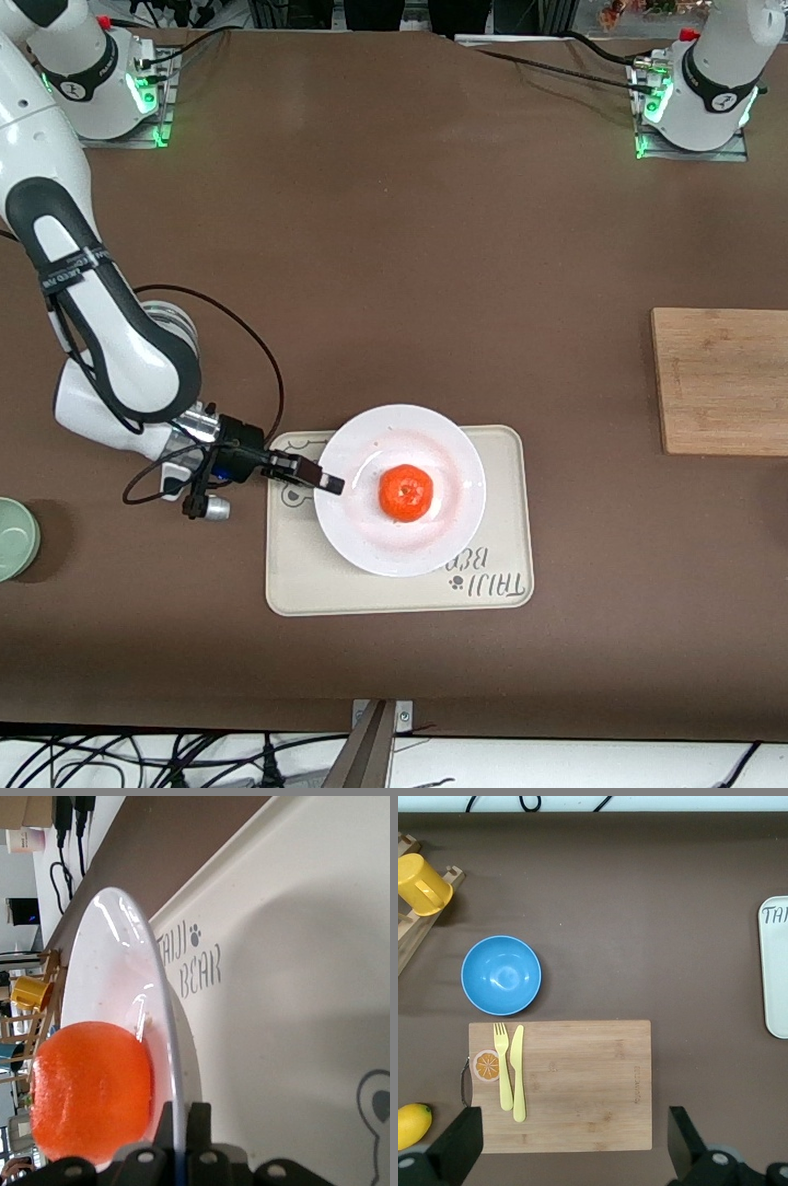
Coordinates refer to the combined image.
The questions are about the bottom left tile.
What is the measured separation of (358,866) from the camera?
192 mm

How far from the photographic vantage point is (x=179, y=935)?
383 millimetres

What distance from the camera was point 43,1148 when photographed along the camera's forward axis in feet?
0.634

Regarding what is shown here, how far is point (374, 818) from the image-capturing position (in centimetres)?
18.0

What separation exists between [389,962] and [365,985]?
0.059ft

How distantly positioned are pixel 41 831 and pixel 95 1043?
3.441 ft

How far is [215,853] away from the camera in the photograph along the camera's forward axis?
28.9cm

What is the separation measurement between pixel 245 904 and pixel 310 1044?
106 mm

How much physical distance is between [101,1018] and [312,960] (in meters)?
0.139

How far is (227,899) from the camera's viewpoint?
30.1 centimetres

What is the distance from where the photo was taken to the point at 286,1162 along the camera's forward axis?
0.372 ft

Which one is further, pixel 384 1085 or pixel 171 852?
pixel 171 852

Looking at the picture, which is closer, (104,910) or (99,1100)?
(99,1100)

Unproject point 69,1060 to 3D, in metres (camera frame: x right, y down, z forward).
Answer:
(-0.058, 0.032, 0.195)

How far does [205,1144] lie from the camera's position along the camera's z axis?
0.128 meters

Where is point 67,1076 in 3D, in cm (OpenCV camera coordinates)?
(-5.8, 3.9, 19.2)

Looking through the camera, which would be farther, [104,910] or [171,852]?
[171,852]
